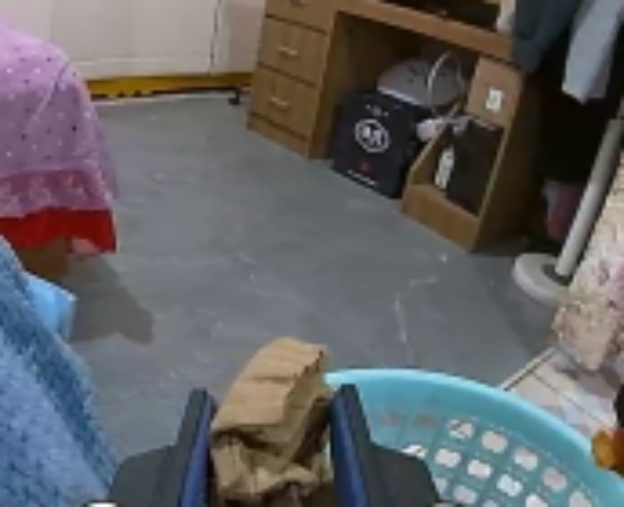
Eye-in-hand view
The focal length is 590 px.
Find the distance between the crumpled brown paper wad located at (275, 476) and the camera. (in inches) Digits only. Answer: 4
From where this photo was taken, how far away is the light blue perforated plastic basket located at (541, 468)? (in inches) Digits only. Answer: 13
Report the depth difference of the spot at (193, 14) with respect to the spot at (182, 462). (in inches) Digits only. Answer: 94
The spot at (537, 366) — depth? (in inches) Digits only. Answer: 49
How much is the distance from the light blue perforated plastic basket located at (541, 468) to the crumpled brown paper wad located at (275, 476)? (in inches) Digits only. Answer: 11
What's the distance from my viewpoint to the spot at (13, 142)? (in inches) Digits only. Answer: 35
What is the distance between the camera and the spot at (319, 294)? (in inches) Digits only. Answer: 53
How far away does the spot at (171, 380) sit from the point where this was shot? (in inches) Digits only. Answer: 40
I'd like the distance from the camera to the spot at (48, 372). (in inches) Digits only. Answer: 15
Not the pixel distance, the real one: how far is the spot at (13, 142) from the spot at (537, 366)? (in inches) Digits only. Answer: 45
